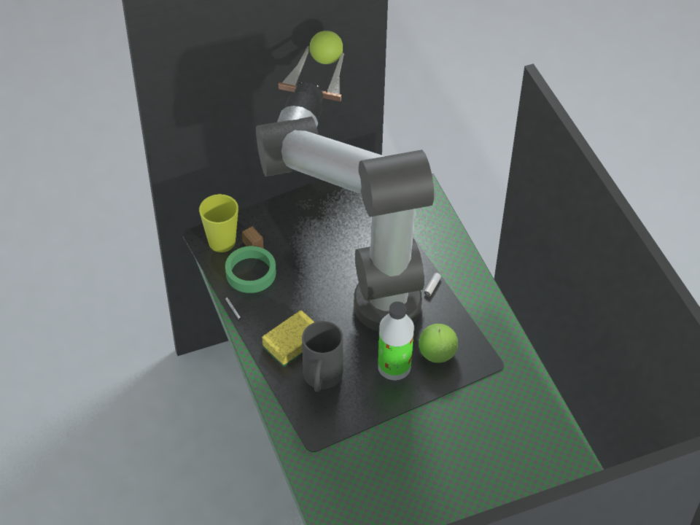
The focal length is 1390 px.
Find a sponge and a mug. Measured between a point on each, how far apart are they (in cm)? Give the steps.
Sponge: at (286, 338), depth: about 254.9 cm
Mug: at (322, 355), depth: about 243.7 cm
Offset in the image plane: about 7.2 cm
Depth offset = 254.9 - 243.7 = 11.2 cm
Distance = sqrt(offset in the image plane^2 + depth offset^2) = sqrt(7.2^2 + 11.2^2) = 13.3 cm
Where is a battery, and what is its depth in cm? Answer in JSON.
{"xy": [432, 284], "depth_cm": 265.6}
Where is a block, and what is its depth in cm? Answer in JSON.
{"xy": [252, 238], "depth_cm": 270.2}
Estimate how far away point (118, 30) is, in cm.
427.7
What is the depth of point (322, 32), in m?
2.761
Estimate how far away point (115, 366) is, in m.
3.484
